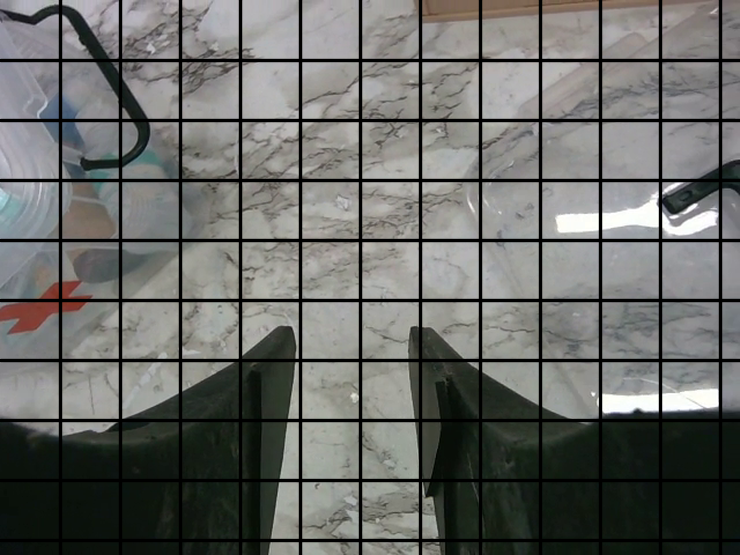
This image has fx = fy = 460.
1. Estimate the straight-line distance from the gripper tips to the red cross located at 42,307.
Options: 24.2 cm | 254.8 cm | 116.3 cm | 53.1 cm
24.2 cm
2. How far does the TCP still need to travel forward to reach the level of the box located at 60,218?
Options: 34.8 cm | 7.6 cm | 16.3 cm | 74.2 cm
7.6 cm
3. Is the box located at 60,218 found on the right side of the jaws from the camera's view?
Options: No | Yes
No
